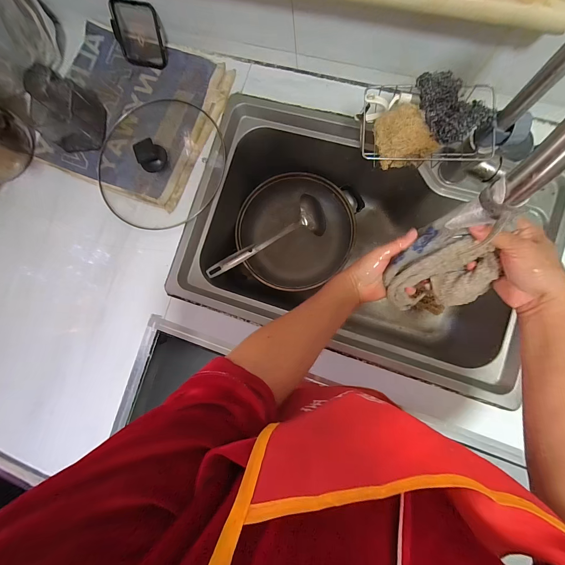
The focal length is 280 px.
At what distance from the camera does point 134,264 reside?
62.8cm

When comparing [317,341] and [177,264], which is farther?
[177,264]

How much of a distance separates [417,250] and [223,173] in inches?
16.79

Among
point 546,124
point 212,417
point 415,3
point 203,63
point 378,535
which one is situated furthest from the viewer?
point 203,63

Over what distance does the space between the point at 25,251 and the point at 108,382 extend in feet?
1.406

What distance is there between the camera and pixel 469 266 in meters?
0.351

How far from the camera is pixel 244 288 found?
2.403 feet

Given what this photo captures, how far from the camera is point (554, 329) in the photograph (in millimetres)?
278

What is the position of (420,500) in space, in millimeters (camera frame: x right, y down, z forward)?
(92, 146, 186)

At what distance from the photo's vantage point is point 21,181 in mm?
653

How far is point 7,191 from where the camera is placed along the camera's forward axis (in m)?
0.652

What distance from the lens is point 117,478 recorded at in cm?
16.5

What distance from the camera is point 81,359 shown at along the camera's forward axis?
0.614m

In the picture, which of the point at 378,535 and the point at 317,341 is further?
the point at 317,341

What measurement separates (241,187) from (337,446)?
0.641 m

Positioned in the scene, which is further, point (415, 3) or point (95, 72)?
point (95, 72)

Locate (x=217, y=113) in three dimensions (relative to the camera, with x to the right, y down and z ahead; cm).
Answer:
(-13.8, -36.0, 59.2)

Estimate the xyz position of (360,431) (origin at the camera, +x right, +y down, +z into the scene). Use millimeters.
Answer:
(55, 106, 199)

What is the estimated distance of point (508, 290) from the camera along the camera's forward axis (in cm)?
31.7

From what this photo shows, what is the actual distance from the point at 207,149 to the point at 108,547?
62.4 cm

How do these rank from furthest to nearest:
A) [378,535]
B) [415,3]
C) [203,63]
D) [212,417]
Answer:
1. [203,63]
2. [415,3]
3. [212,417]
4. [378,535]

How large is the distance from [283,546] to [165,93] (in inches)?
30.18

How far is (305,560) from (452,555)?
0.300 ft
